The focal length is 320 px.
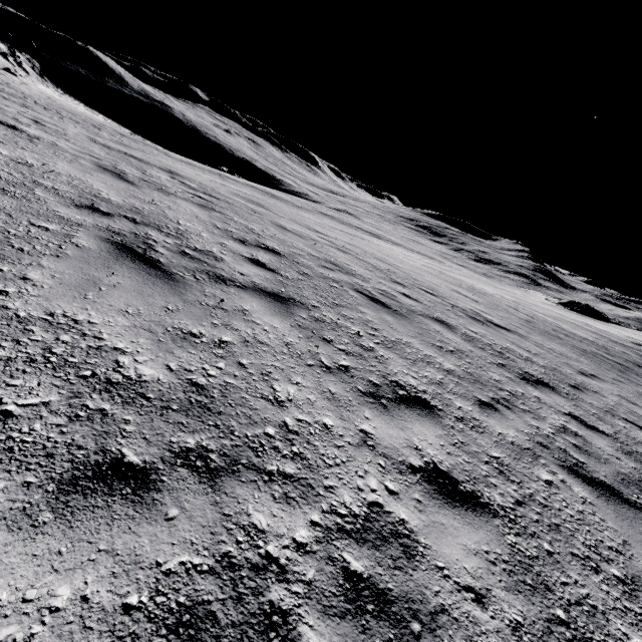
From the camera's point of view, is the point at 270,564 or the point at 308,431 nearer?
the point at 270,564

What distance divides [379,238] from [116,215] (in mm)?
50458

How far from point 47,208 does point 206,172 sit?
4369cm

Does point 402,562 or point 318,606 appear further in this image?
point 402,562

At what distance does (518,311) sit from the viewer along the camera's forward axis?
49.1 ft

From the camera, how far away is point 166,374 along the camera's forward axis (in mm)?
2334

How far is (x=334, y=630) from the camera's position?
1.43 meters

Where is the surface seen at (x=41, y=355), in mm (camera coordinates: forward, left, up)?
(2031, 1768, -219)

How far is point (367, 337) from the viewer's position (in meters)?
4.54

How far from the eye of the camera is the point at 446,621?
5.45 ft

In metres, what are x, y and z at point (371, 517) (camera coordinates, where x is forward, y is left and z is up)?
(2.02, -0.32, -1.23)

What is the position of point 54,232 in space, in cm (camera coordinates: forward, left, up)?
(339, 282, 94)

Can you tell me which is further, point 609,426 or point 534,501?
point 609,426

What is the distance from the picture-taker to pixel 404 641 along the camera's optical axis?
150 cm

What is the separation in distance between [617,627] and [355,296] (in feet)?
15.7

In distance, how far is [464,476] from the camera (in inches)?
108

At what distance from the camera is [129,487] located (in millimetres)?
1587

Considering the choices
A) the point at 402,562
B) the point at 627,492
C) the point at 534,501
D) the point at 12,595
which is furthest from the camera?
the point at 627,492

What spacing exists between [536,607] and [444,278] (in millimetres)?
14973

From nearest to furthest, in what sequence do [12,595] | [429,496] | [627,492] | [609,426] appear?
1. [12,595]
2. [429,496]
3. [627,492]
4. [609,426]

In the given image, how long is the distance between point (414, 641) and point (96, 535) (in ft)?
5.03

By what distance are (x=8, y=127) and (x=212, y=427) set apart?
8.19 m

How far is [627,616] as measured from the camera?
2.17 metres
